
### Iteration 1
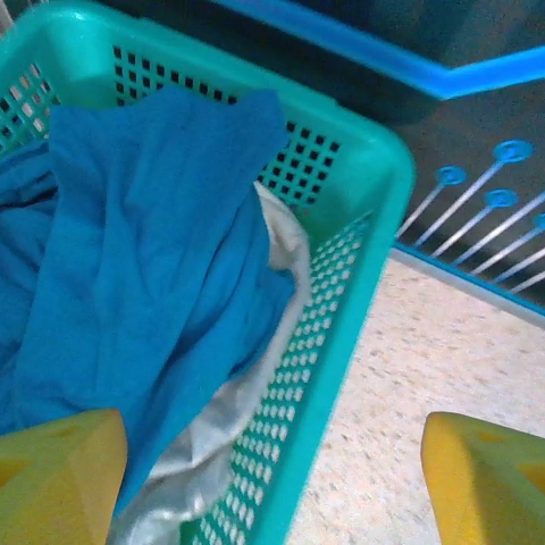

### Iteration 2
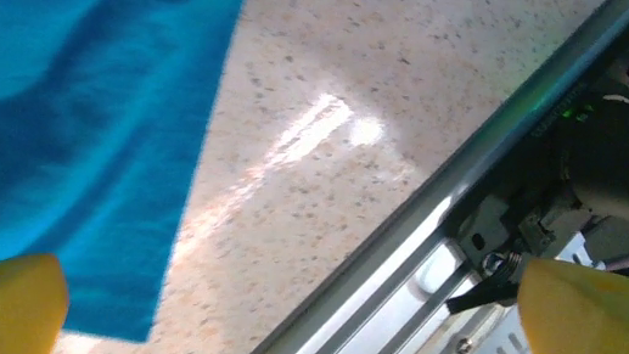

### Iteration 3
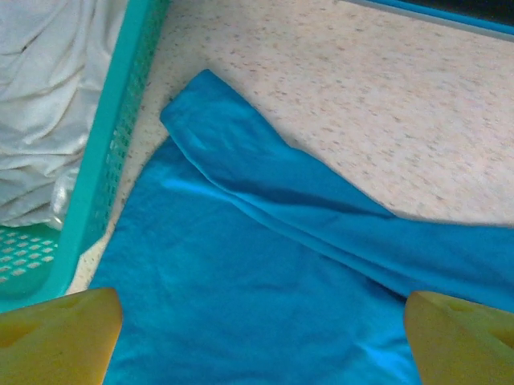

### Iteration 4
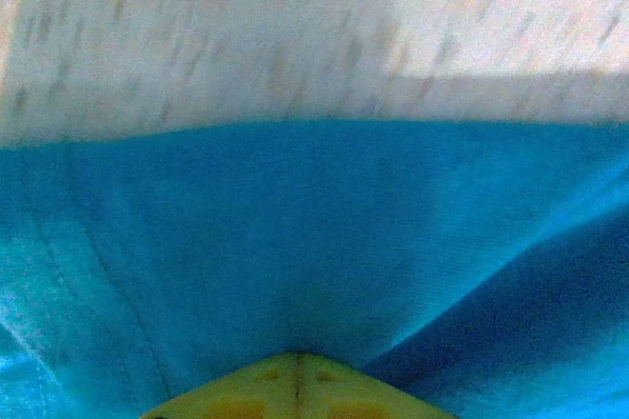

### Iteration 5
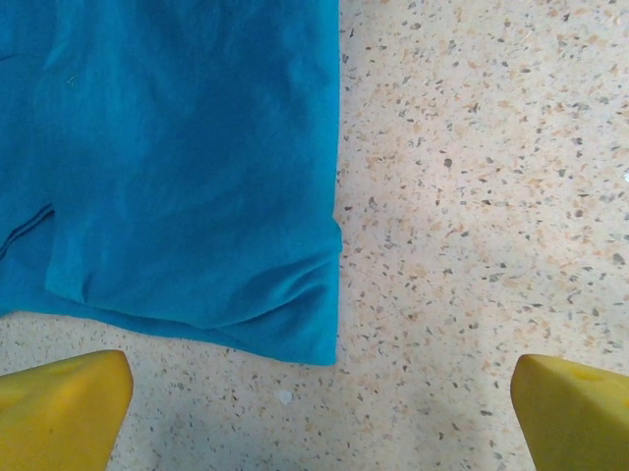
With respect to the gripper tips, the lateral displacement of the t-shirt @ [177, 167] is 0.078 meters to the left.
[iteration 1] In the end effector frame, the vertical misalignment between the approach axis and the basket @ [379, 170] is 0.003 meters up.
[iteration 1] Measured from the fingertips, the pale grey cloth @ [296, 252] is 0.218 meters away.
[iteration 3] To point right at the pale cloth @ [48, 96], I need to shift 0.187 meters to the left and 0.024 meters up.
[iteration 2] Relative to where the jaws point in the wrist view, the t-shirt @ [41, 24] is 0.029 meters up.
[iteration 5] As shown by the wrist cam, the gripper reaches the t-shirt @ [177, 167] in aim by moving up.
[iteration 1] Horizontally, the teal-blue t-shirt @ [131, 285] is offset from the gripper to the left.
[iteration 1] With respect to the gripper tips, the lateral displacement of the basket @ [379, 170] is 0.066 meters to the right.
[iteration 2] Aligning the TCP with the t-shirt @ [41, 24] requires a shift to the left.
